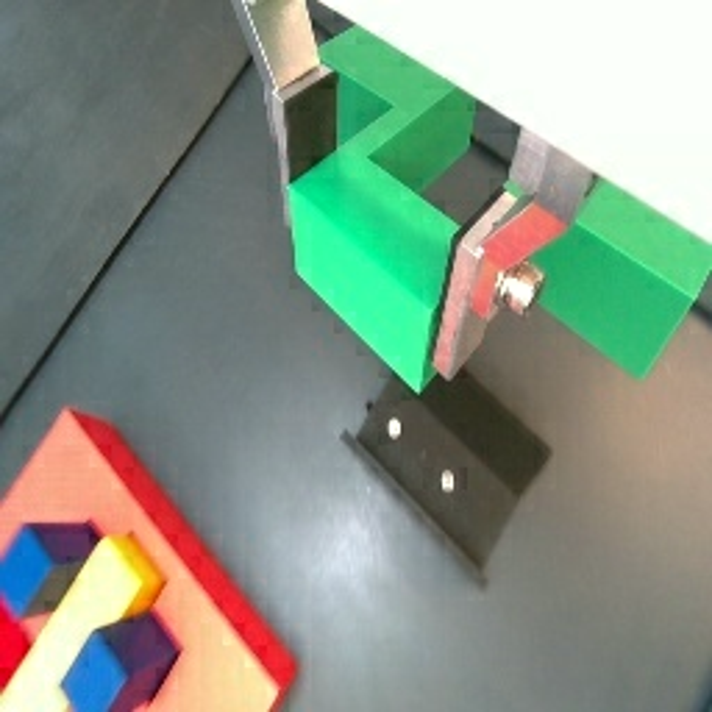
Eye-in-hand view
Q1. How far away from the viewer does the green U-shaped block at (x=418, y=248) sit? A rough figure will do.
A1. 14 centimetres

Q2. i need the depth for the surface at (x=204, y=602)
A rough figure will do.
A2. 29 centimetres

Q3. From the viewpoint of this shot, is the surface at (x=404, y=624) under 23 centimetres away? Answer yes or no.
A3. no

Q4. What distance is the surface at (x=221, y=137) from the camera at? A rough figure will do.
A4. 44 centimetres

Q5. Quick one: depth of the surface at (x=524, y=432)? A rough figure will do.
A5. 30 centimetres

Q6. What is the Euclidean distance between the green U-shaped block at (x=418, y=248) and the surface at (x=524, y=432)? A rough figure will do.
A6. 20 centimetres

Q7. Measure the surface at (x=204, y=602) to the surface at (x=404, y=624), straight line. A rough figure will do.
A7. 14 centimetres

